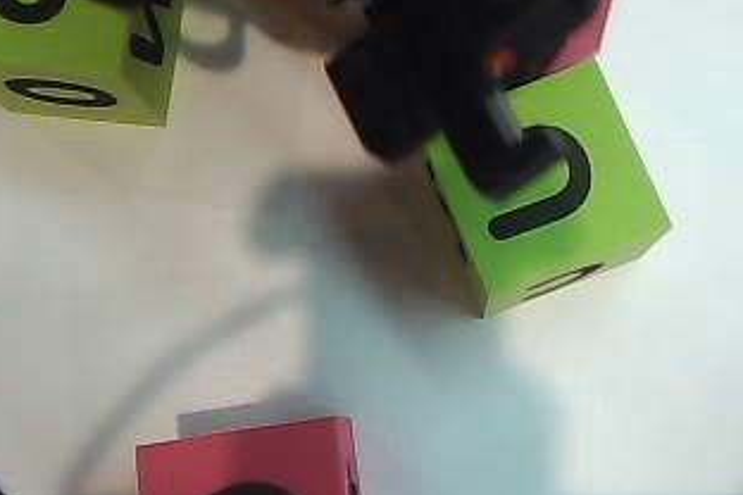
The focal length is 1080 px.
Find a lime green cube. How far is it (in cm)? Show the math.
Location: (589, 215)
Edge pixels: (453, 222), (634, 149)
Size in the image = sqrt((634 - 453)**2 + (222 - 149)**2) = 195 px
True size ~ 5.1 cm
Depth = focal length * true size / size in the image = 1080 * 5.1 / 195 = 28.2 cm
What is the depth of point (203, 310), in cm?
32.8
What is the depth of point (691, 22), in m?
0.34
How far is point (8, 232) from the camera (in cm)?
33.5
